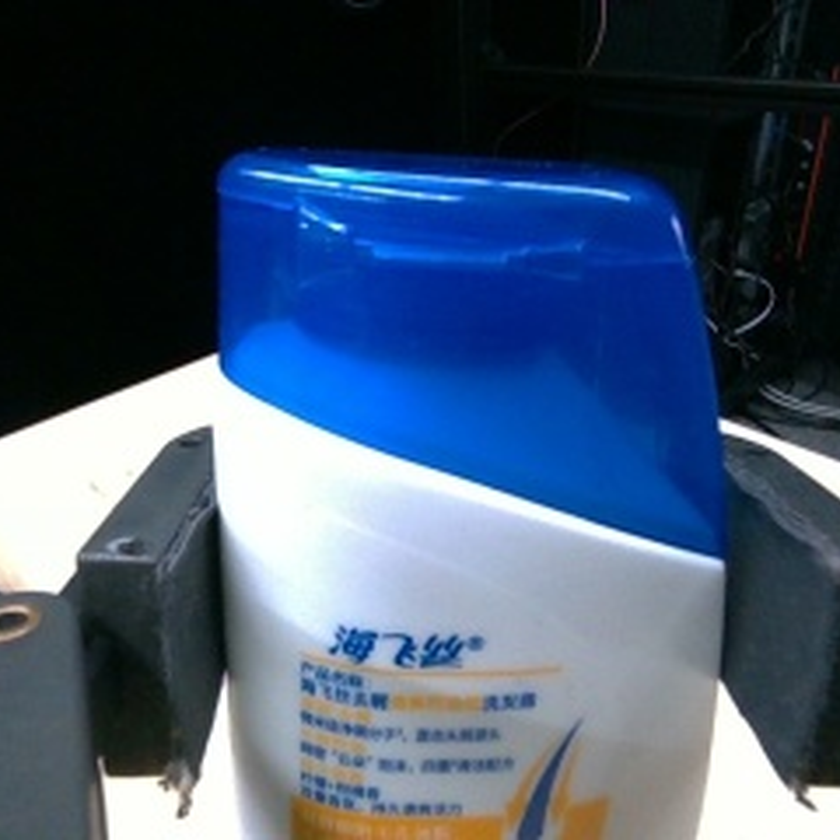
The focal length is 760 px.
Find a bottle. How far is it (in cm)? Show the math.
Position in the image: (467, 463)
Edges: (218, 495), (719, 495)
Span in the image = 719 - 218 = 501 px
True span: about 5.1 cm
Distance = focal length * true span / span in the image = 760 * 5.1 / 501 = 7.7 cm
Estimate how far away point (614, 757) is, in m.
0.08
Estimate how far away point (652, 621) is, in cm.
7.6
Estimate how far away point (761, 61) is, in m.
1.48
